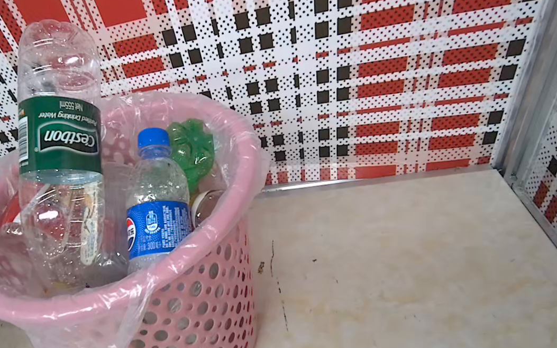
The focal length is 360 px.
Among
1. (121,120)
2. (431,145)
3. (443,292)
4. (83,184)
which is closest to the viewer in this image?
(83,184)

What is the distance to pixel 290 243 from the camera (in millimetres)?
570

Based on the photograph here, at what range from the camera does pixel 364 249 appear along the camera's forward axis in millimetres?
549

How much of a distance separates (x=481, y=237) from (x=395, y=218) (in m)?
0.109

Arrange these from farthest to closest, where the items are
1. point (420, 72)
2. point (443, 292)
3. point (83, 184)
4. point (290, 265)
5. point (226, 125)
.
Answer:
1. point (420, 72)
2. point (290, 265)
3. point (443, 292)
4. point (226, 125)
5. point (83, 184)

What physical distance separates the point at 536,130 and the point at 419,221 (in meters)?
0.201

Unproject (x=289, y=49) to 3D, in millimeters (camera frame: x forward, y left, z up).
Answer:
(547, -11, 168)

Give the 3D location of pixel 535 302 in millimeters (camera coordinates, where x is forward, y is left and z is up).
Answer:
(476, -299, -146)

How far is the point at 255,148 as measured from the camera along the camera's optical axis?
303mm

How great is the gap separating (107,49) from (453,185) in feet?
1.908

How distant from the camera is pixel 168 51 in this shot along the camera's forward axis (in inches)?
20.80

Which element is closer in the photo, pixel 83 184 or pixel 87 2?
pixel 83 184

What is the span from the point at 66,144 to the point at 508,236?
566 mm

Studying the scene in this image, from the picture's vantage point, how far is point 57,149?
258 mm

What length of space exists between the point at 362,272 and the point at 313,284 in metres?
0.069

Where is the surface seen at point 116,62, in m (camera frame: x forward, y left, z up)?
(0.529, 0.252, 0.161)

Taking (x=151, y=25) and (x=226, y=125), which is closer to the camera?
(x=226, y=125)

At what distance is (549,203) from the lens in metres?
0.593

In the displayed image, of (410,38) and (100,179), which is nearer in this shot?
(100,179)

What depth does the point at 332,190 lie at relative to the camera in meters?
0.660

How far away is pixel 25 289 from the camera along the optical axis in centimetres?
28.2

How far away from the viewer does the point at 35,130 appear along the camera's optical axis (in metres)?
0.257

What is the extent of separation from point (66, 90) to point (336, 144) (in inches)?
18.15
